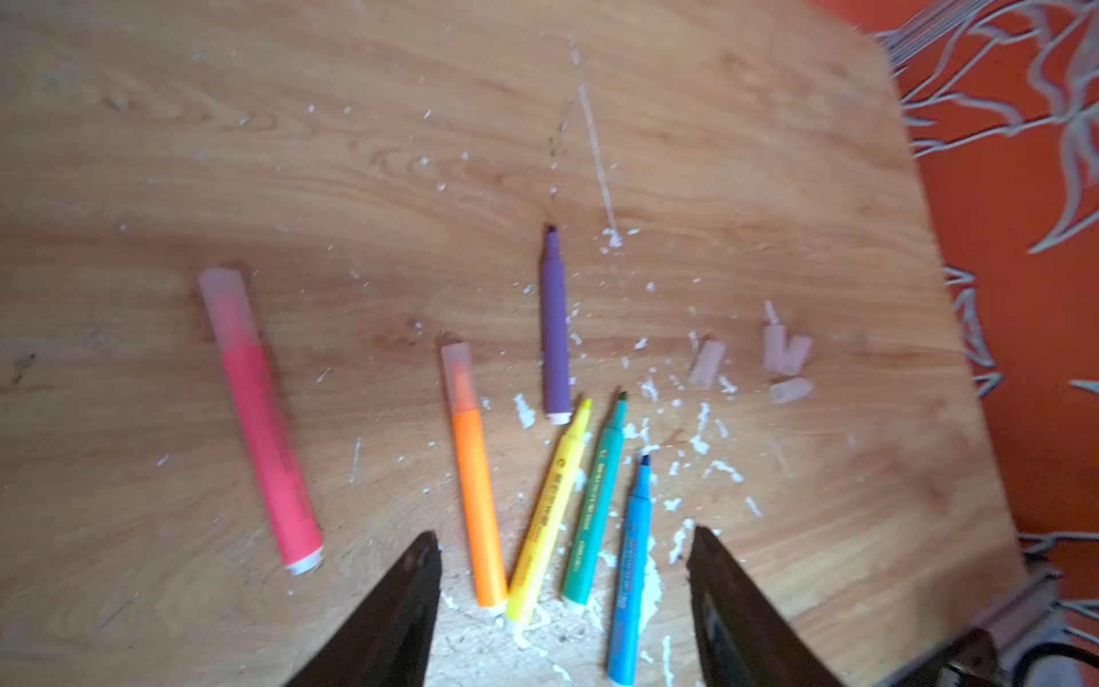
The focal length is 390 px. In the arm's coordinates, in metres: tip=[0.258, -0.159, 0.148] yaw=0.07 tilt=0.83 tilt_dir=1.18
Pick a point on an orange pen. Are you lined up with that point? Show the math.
Orange pen: pixel (473, 475)
Going straight down, the gripper lands at: (450, 490)
Error right in the picture ≈ 0.010 m
Error up in the picture ≈ 0.007 m
Picture right, in the arm's axes = (cos(yaw), sin(yaw)) = (cos(0.07), sin(0.07)) = (0.998, 0.070)
Picture up, in the arm's axes = (-sin(yaw), cos(yaw)) = (-0.070, 0.998)
Move = error right × picture right + error up × picture up = 0.010 × (0.998, 0.070) + 0.007 × (-0.070, 0.998) = (0.009, 0.008) m
Goal = tip + move = (0.258, -0.159) + (0.009, 0.008) = (0.267, -0.151) m
Length of the move = √(0.009² + 0.008²) = 0.012 m
Lined up (within 0.02 m)? 0.012 < 0.02, so yes
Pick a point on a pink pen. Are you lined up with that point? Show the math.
Pink pen: pixel (262, 415)
Going straight down, the gripper lands at: (450, 490)
Error right in the picture ≈ -0.088 m
Error up in the picture ≈ 0.034 m
Picture right, in the arm's axes = (cos(yaw), sin(yaw)) = (cos(0.07), sin(0.07)) = (0.998, 0.070)
Picture up, in the arm's axes = (-sin(yaw), cos(yaw)) = (-0.070, 0.998)
Move = error right × picture right + error up × picture up = -0.088 × (0.998, 0.070) + 0.034 × (-0.070, 0.998) = (-0.090, 0.028) m
Goal = tip + move = (0.258, -0.159) + (-0.090, 0.028) = (0.168, -0.131) m
Length of the move = √((-0.090)² + 0.028²) = 0.094 m
Lined up (within 0.02 m)? 0.094 ≥ 0.02, so no
